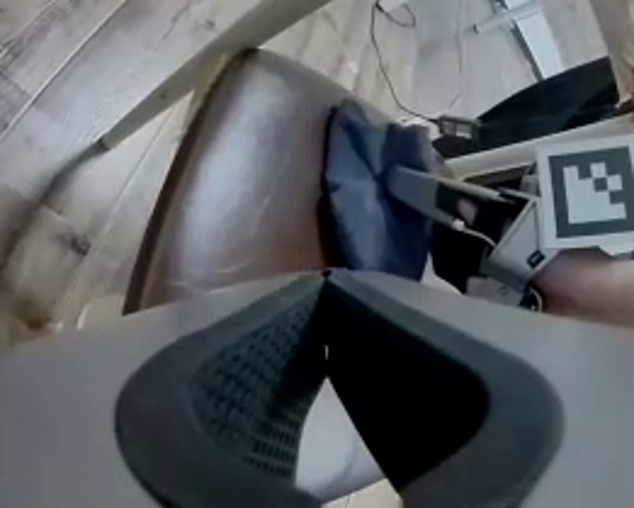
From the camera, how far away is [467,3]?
1930 millimetres

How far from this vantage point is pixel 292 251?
0.266 meters

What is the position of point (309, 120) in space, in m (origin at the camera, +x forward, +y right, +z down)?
(0.276, -0.006, -0.103)

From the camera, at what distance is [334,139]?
0.939 feet

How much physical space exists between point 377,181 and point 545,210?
13.7 centimetres

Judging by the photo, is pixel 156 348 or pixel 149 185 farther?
pixel 149 185

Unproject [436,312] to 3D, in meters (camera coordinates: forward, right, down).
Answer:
(0.092, 0.028, 0.015)

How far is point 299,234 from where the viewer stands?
0.888 ft

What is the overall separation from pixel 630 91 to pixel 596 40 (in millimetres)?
1120

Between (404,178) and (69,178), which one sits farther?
(69,178)

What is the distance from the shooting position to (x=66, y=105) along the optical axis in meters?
0.480

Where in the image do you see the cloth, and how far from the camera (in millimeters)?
(372, 181), 300 millimeters

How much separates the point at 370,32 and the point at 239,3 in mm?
559

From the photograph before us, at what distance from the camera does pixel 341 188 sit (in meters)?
0.286

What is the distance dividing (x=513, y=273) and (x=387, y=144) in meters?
0.145

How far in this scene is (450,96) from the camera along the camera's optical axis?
1504mm

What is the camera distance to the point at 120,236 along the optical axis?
0.563 meters

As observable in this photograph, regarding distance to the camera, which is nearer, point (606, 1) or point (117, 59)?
point (606, 1)
